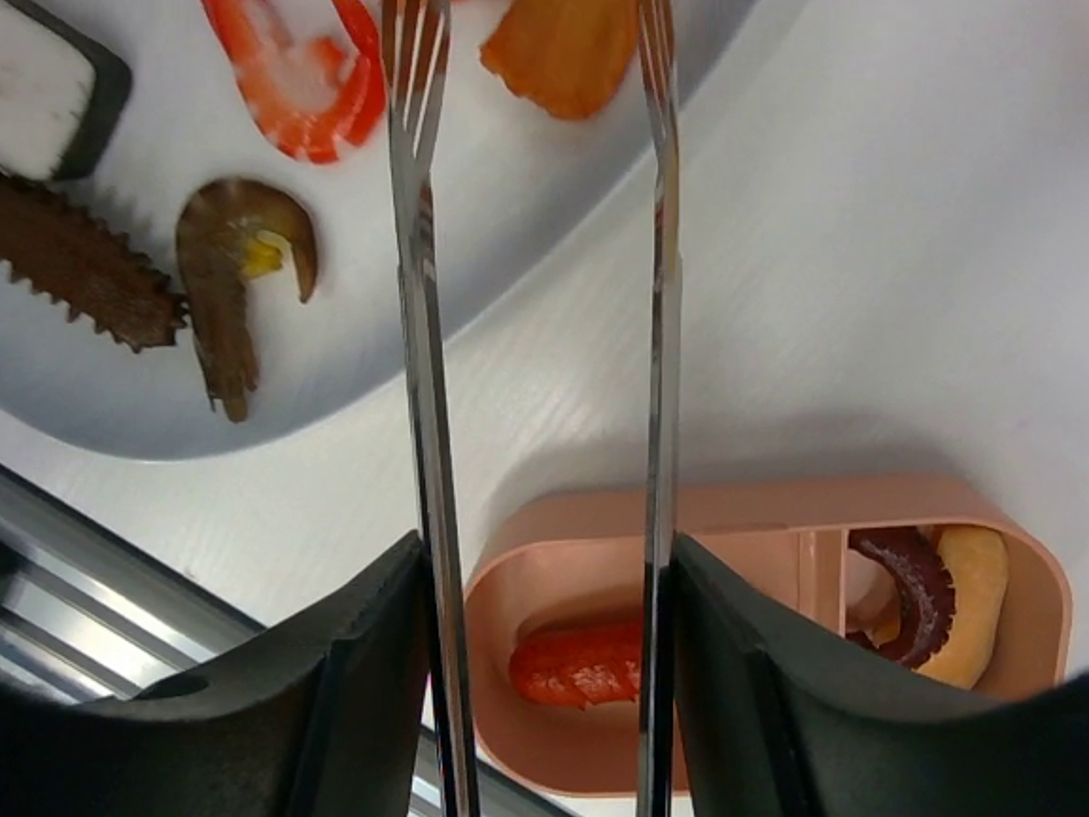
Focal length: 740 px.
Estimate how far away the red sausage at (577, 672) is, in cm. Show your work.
Physical span ~ 2.6 cm
Endpoints: (573, 630), (582, 707)
Span in pixels = sqrt((582 - 573)**2 + (707 - 630)**2) = 78 px
Depth = focal length * physical span / span in pixels = 740 * 2.6 / 78 = 24.7 cm
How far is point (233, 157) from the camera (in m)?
0.23
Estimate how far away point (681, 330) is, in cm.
23.8
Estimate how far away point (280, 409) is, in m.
0.23
